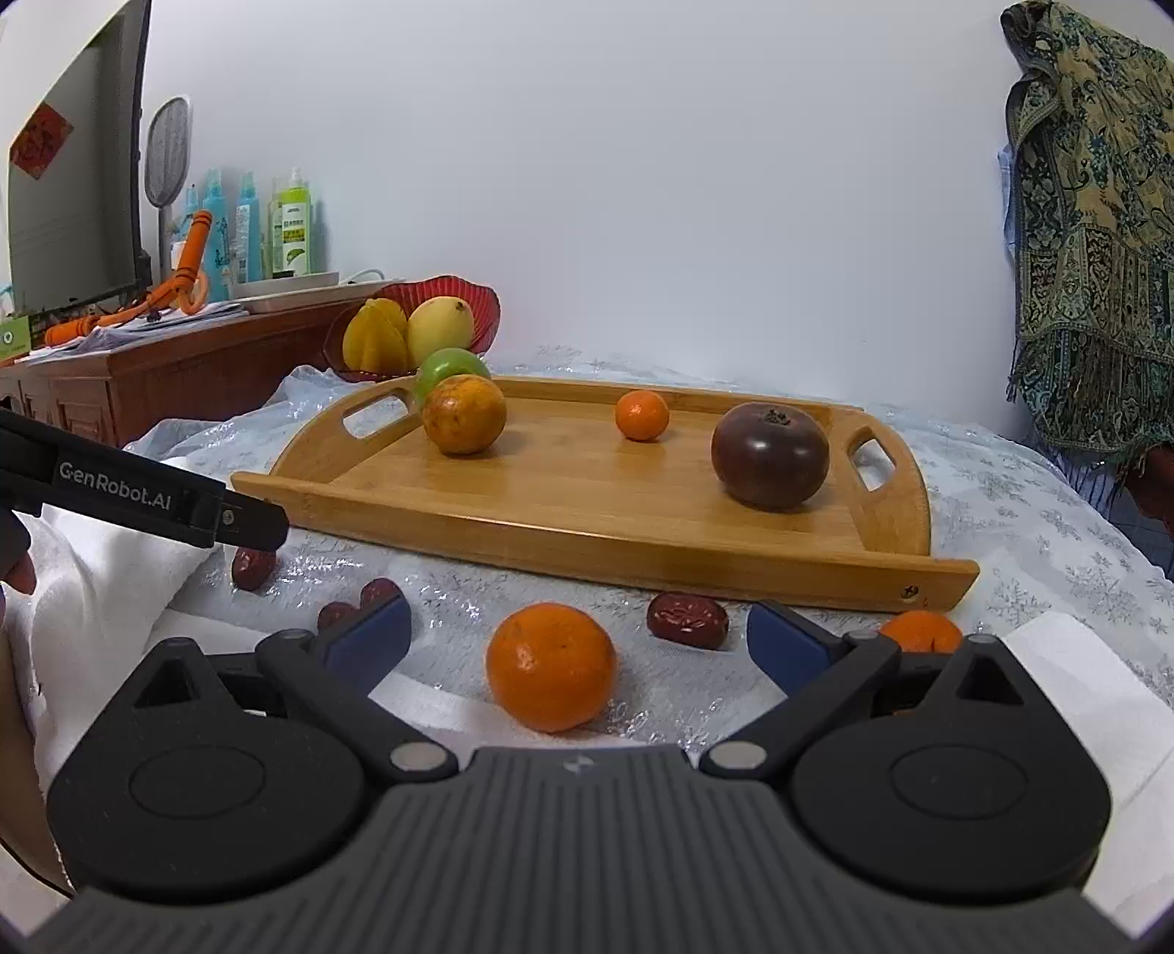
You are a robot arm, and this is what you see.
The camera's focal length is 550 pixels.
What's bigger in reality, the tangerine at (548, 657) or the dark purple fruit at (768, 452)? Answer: dark purple fruit
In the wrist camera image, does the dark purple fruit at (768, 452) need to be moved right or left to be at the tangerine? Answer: left
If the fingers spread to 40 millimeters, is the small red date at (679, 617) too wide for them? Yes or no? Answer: No.
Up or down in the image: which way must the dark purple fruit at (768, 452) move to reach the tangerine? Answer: down
